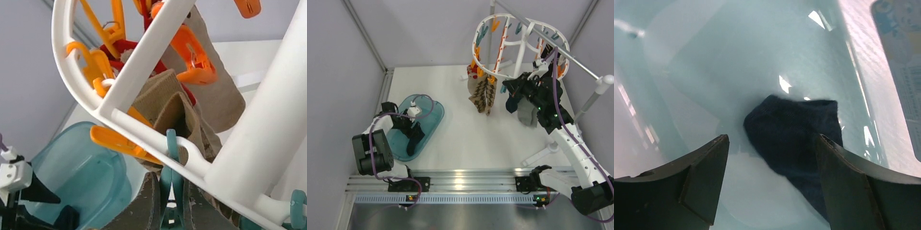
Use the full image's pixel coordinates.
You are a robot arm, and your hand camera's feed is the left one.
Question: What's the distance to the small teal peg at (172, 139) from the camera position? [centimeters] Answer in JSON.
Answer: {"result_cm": 13.0}

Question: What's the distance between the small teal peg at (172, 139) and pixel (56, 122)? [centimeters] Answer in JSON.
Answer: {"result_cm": 87.4}

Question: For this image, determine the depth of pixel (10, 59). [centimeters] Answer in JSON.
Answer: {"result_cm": 82.7}

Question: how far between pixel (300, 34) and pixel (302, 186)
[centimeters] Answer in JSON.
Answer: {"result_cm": 37.6}

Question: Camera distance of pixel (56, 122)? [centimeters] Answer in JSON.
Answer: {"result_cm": 95.1}

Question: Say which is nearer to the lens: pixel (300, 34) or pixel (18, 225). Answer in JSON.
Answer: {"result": "pixel (300, 34)"}

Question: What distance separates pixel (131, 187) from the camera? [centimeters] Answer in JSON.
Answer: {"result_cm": 59.4}

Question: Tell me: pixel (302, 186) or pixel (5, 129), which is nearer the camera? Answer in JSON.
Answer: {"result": "pixel (302, 186)"}

